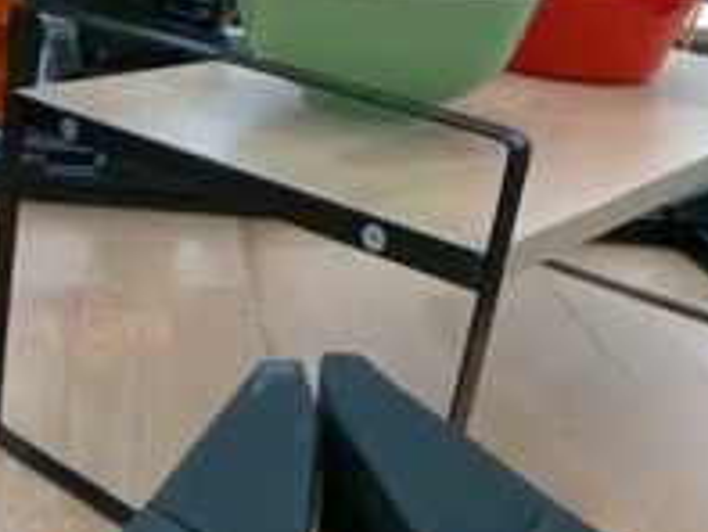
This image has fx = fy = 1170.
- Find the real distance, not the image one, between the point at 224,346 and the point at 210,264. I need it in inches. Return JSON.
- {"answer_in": 4.4}
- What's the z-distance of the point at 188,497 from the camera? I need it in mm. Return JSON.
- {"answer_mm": 76}
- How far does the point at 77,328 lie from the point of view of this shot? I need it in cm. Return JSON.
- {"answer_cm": 57.6}
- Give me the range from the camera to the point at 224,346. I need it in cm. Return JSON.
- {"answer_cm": 58.5}
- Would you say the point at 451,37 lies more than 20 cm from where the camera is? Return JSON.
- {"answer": true}
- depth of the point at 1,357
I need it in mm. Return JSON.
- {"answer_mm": 466}
